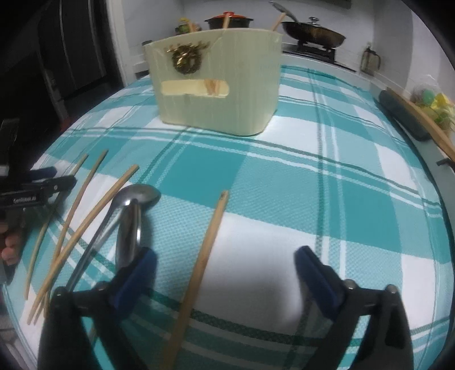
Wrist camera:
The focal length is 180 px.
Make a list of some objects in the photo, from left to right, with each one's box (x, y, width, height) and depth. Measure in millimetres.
1. teal plaid tablecloth: [4, 66, 449, 304], 154 mm
2. metal spoon: [66, 184, 95, 107], 134 mm
3. metal spoon: [115, 199, 27, 72], 95 mm
4. cream plastic basket: [144, 28, 138, 107], 147 mm
5. wooden chopstick: [160, 191, 69, 179], 103 mm

